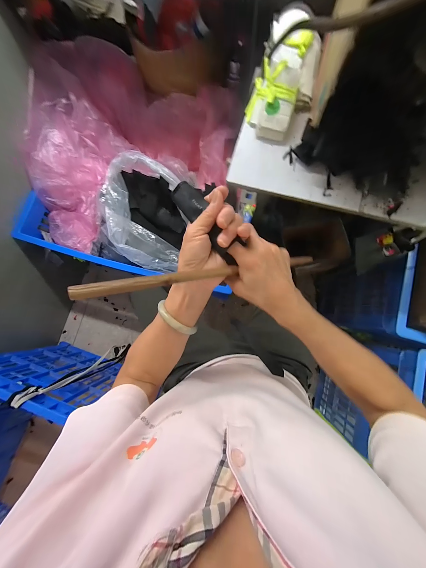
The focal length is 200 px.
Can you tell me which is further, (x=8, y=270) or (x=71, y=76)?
(x=8, y=270)

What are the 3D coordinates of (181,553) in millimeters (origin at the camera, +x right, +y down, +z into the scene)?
(-19, 158, 114)

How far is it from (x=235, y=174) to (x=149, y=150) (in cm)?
56.7

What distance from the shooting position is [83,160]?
74.7 cm

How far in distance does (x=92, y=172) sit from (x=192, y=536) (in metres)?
0.985

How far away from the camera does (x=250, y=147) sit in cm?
41.7

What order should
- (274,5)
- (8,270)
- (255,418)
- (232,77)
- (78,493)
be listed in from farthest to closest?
(8,270) > (232,77) > (274,5) > (255,418) > (78,493)

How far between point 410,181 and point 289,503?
0.554 meters

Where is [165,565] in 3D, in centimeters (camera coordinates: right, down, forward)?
(-2.6, 15.8, 10.9)

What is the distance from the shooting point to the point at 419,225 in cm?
37.0

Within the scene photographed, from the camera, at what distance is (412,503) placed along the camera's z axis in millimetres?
147

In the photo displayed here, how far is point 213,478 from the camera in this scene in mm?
162

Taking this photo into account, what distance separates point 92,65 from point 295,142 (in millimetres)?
778

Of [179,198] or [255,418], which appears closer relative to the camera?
[255,418]

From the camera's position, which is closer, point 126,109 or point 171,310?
point 171,310

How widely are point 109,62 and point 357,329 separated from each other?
1.293m

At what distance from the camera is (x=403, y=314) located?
53.5 centimetres

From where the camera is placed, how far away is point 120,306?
1.081m

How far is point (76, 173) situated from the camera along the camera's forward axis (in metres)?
0.743

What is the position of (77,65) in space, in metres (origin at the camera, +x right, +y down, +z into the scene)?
(-0.454, -0.735, 0.656)

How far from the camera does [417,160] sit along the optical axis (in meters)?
0.393

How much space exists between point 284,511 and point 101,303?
3.661 ft

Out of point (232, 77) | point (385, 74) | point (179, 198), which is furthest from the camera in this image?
point (232, 77)
